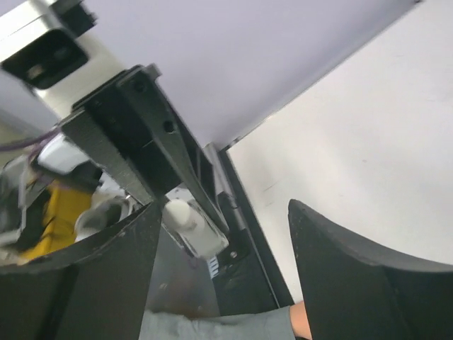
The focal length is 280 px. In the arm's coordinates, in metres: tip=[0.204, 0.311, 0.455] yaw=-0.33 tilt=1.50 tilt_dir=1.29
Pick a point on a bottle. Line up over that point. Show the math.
Bottle: pixel (202, 234)
Spot straight below the gripper: (374, 310)
Error right in the image ≈ -0.024 m
Error up in the image ≈ -0.006 m (measured parallel to the ground, though from here the point appears above the landing spot)
Image right, in the arm's axes = (cos(yaw), sin(yaw)) = (cos(-0.33), sin(-0.33)) = (0.946, -0.324)
Image up, in the arm's axes = (-sin(yaw), cos(yaw)) = (0.324, 0.946)
Move = error right × image right + error up × image up = -0.024 × (0.946, -0.324) + (-0.006) × (0.324, 0.946) = (-0.025, 0.002) m
New position = tip + move = (0.204, 0.311) + (-0.025, 0.002) = (0.179, 0.313) m
Length of the move = √((-0.025)² + 0.002²) = 0.025 m
Already lined up (within 0.02 m)? 0.025 ≥ 0.02, so no
